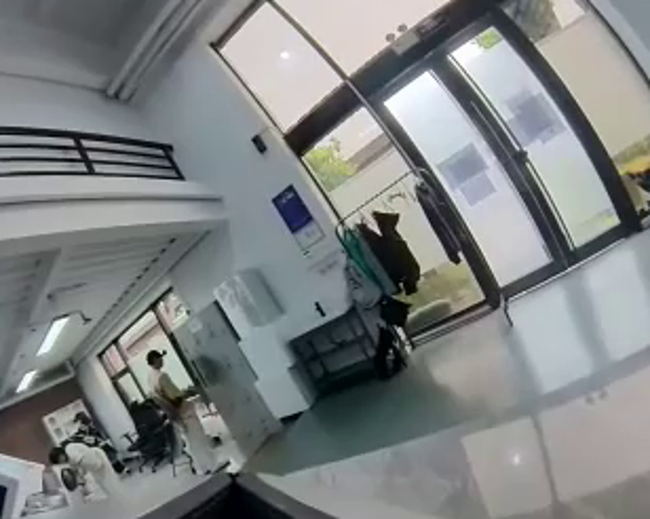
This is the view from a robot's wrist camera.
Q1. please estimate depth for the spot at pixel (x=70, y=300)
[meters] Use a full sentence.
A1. The spot at pixel (x=70, y=300) sits 3.221 meters from the camera.

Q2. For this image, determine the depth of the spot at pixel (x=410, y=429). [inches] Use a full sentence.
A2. The spot at pixel (x=410, y=429) has a depth from the camera of 73.4 inches.

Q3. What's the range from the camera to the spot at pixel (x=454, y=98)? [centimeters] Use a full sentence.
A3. Along the camera's viewing axis, the spot at pixel (x=454, y=98) is 309.0 centimeters out.

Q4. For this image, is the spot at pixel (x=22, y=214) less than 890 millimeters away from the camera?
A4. no

